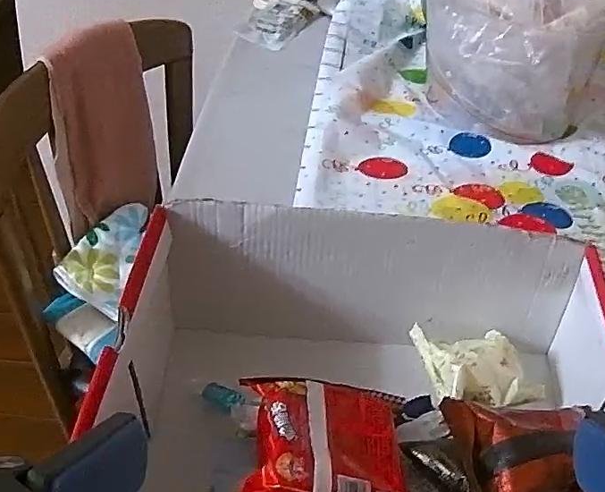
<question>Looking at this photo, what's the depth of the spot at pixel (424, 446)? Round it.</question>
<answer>It's about 34 cm away.</answer>
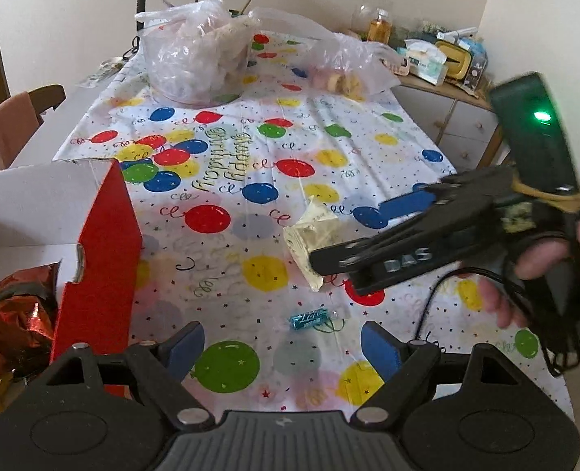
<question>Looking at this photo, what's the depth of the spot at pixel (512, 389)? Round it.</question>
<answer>It's about 6 cm away.</answer>
